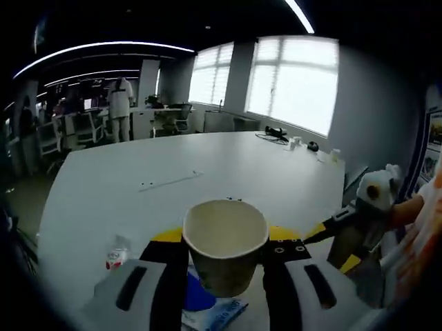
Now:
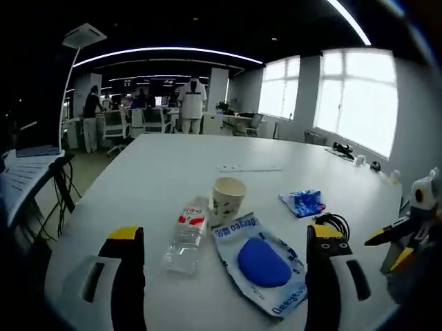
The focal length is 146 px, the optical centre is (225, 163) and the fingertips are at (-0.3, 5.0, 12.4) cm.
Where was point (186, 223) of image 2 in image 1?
[110, 269]
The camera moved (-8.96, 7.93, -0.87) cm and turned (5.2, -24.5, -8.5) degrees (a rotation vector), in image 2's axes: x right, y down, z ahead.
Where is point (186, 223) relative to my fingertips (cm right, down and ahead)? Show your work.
In image 1: (110, 269)
Lens distortion: too large to triangulate
Depth: about 21.3 cm
Right of the camera: about -6.3 cm
Down from the camera: about 9.6 cm
From the fingertips = (right, down, depth) - fingertips = (-6.3, 9.6, 21.3) - (-0.3, 5.0, 12.4) = (-6.0, 4.6, 8.9) cm
Between the fingers? no
